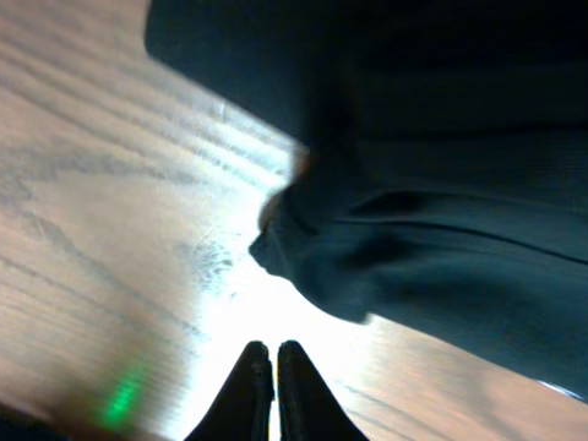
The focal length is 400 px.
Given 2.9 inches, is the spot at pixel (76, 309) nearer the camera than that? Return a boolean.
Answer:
False
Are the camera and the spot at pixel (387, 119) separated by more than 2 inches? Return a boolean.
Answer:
True
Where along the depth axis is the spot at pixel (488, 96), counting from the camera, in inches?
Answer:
4.4
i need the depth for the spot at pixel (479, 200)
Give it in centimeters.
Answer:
12.1
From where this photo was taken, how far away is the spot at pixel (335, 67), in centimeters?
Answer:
11.5
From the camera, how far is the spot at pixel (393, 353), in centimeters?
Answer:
16.6
